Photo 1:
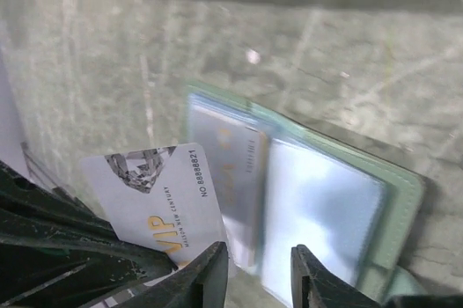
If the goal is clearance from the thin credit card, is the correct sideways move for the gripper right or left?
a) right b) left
a) right
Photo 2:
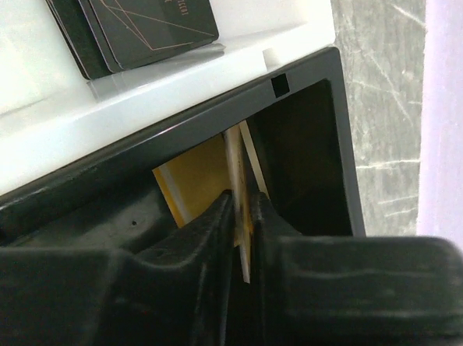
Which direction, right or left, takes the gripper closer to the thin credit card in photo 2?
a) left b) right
a) left
